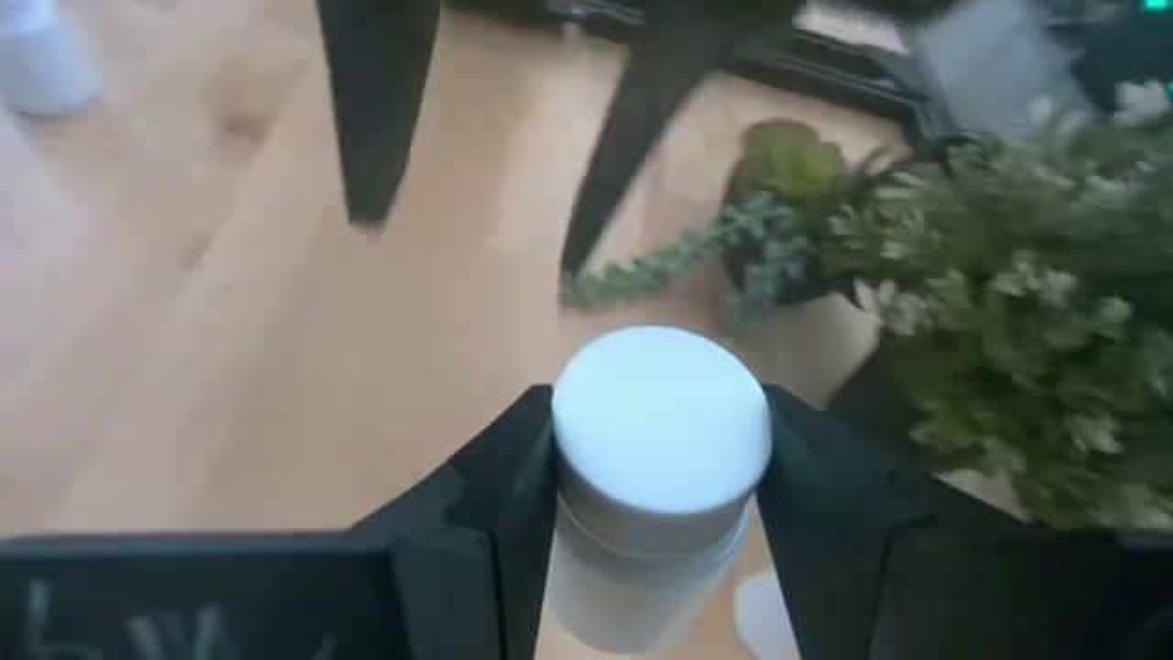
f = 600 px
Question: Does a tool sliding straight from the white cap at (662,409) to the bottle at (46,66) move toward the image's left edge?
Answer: yes

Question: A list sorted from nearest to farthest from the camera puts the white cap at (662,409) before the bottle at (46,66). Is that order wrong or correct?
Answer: correct

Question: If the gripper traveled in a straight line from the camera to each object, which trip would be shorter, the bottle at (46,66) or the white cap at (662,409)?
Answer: the white cap

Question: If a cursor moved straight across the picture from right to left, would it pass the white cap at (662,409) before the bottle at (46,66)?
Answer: yes

